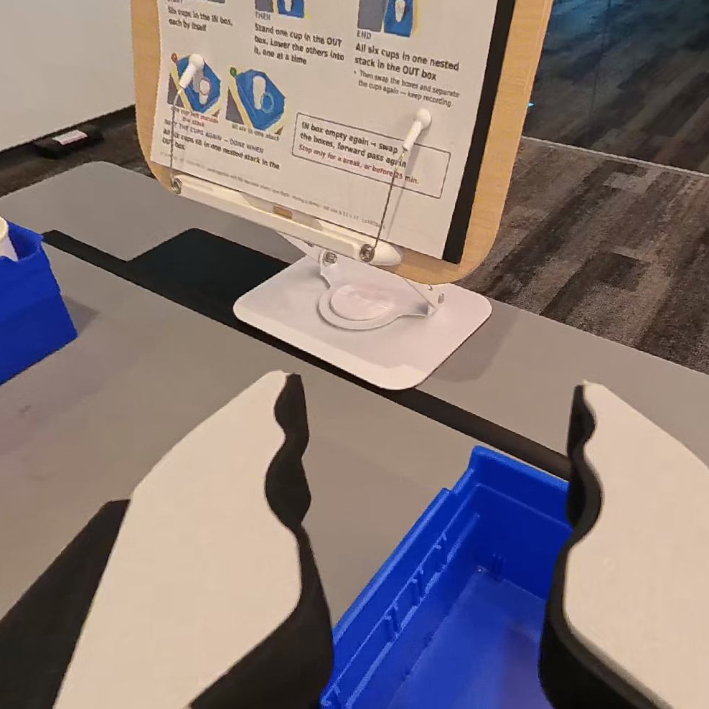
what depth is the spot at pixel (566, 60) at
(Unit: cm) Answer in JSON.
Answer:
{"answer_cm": 379.2}
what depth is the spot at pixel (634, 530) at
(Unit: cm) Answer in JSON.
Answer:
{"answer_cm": 7.7}
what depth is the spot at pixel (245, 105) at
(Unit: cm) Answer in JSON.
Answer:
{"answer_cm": 46.6}
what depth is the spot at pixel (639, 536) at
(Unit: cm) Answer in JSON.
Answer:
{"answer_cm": 7.5}
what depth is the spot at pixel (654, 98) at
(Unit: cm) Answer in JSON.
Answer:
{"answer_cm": 314.6}
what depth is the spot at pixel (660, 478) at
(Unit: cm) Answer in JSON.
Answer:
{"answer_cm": 8.6}
